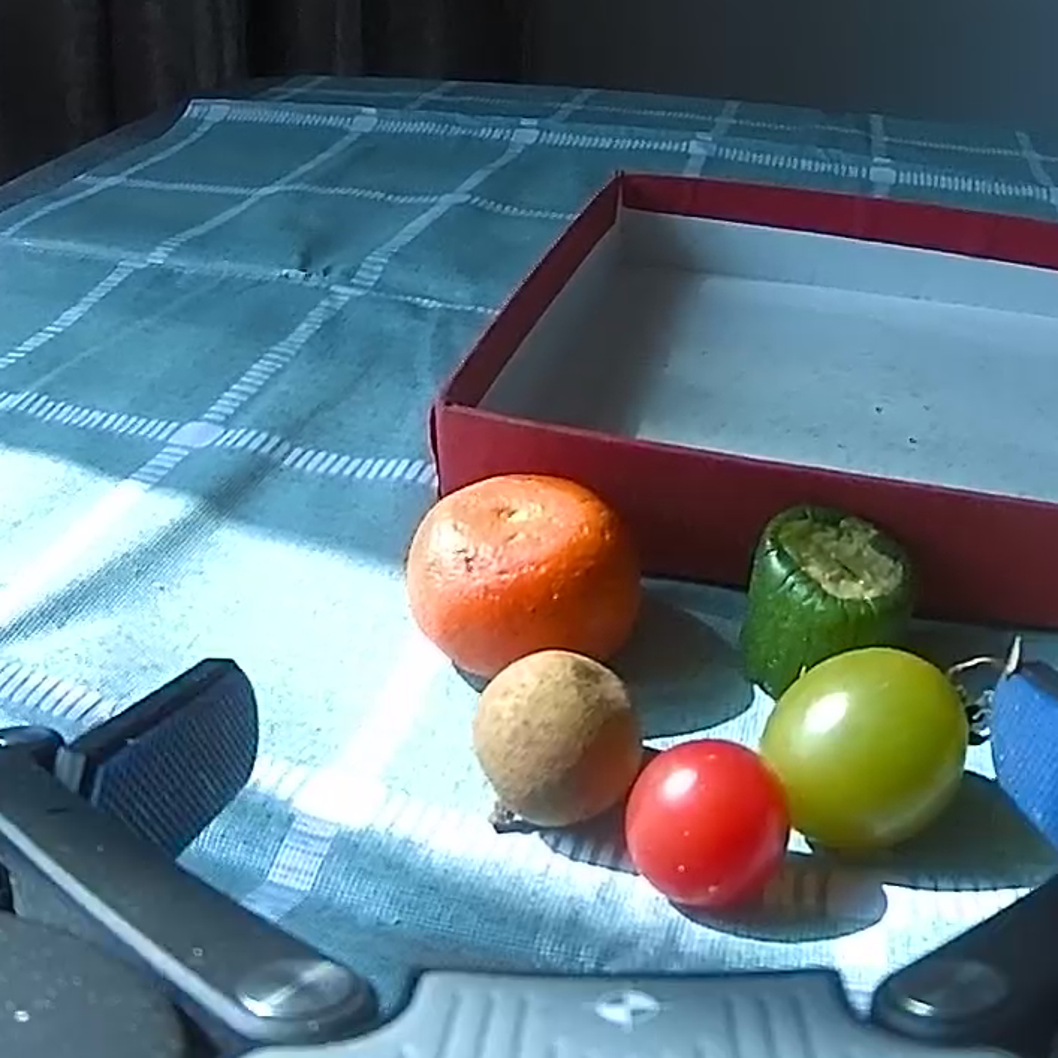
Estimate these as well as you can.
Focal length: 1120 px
(1) What would you say the width of the brown round fruit at x=558, y=741 is? (in inches)
Solution: I'd put it at 1.0 inches.
(2) Between the small red tomato at x=708, y=808 and the brown round fruit at x=558, y=741, what's the distance? (in inches)
Solution: About 1.1 inches, straight-line.
